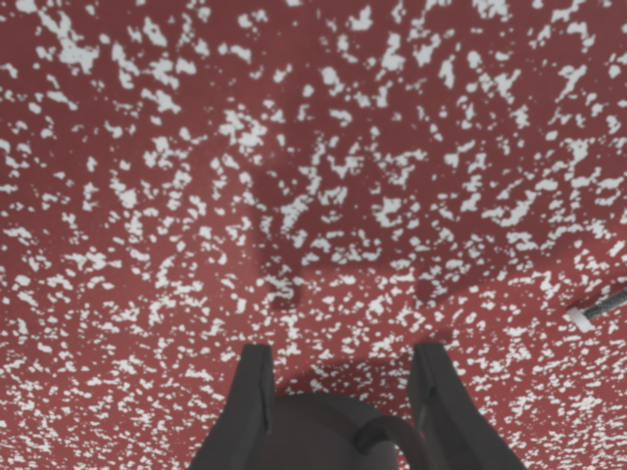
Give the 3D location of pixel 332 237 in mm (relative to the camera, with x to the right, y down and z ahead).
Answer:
(7, 1, 125)

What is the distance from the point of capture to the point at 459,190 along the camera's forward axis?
0.381 ft

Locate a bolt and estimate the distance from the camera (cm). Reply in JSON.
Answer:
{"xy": [597, 309], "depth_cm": 13.9}

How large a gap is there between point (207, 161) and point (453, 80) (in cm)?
7.4

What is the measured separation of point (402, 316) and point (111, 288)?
4.47 inches

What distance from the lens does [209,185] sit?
113 mm

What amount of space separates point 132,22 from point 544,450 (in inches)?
11.09

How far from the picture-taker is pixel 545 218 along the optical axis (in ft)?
0.403

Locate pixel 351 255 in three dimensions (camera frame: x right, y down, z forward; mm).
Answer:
(14, 7, 129)

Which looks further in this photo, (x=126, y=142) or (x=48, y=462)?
(x=48, y=462)

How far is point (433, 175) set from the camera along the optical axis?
11.3cm

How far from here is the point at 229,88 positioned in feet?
0.320

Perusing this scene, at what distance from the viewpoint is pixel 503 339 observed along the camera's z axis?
156 millimetres

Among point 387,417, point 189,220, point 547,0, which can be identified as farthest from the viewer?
point 387,417

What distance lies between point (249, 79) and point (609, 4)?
92mm

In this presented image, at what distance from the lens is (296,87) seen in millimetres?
98

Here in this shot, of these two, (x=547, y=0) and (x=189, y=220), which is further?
(x=189, y=220)

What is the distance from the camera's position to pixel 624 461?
8.68 inches
